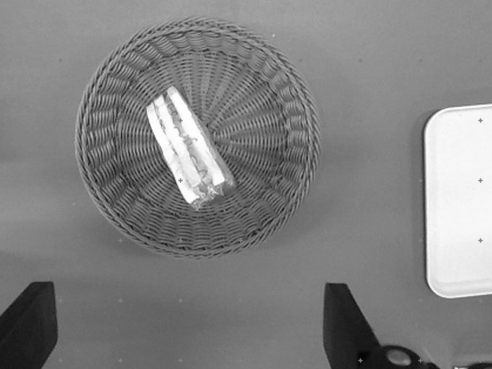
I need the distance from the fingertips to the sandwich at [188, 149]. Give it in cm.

34.3

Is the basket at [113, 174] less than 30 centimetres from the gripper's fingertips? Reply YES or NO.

NO

